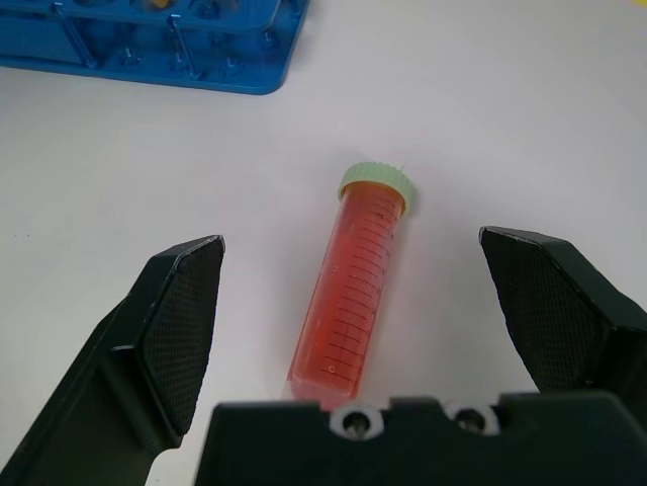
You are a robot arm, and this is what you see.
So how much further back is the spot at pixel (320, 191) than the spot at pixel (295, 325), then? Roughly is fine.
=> ~3 centimetres
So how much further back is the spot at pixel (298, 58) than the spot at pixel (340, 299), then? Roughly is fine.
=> ~11 centimetres
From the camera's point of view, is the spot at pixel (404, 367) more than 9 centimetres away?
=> Yes
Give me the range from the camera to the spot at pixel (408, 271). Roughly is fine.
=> ~18 centimetres
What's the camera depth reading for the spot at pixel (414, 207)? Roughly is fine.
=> ~20 centimetres
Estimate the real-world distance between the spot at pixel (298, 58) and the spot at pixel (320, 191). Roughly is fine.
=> ~11 centimetres
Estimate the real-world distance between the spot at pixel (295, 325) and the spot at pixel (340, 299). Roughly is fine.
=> ~3 centimetres
